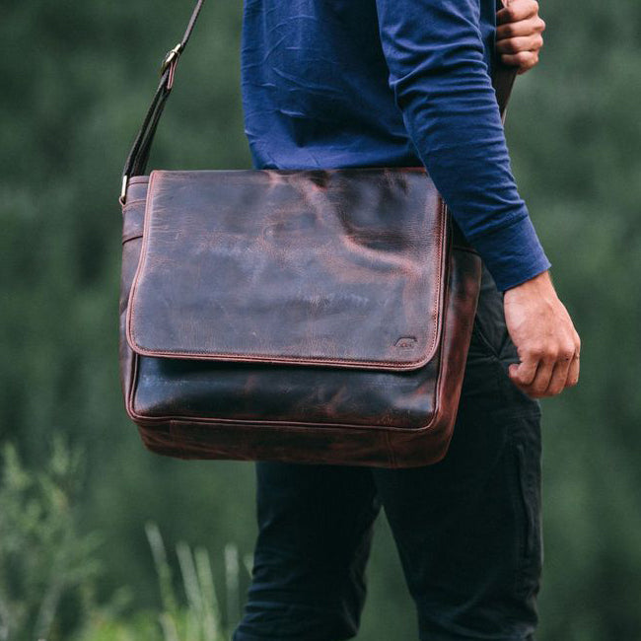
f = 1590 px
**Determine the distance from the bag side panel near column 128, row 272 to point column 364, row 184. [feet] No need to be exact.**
roughly 1 foot

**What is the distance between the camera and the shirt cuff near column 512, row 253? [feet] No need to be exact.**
Close to 6 feet.

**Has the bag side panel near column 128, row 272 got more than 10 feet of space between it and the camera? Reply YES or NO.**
NO

